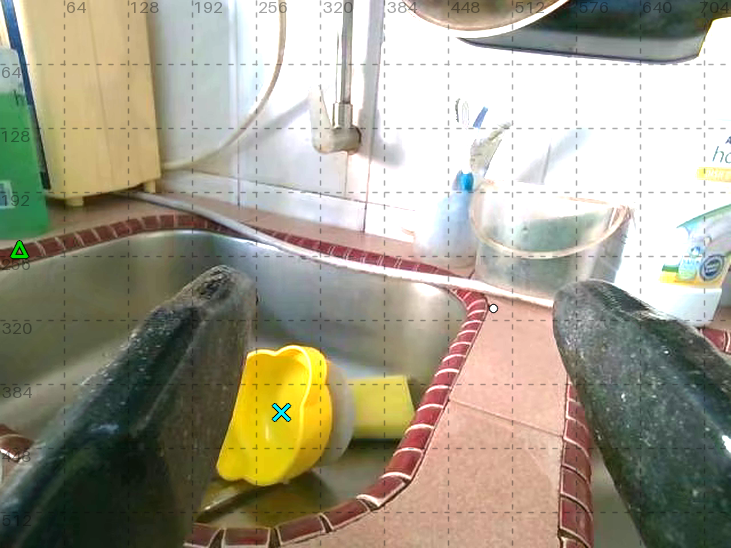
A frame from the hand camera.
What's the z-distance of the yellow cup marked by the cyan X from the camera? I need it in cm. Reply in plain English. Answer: The camera is 41.0 centimeters from the yellow cup marked by the cyan X.
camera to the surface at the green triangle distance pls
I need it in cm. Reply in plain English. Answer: Somewhere near 42.8 centimeters.
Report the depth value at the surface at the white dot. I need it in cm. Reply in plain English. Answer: Depth: 38.5 centimeters.
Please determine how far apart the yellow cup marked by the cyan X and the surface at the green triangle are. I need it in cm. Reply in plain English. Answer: Roughly 29.1 centimeters.
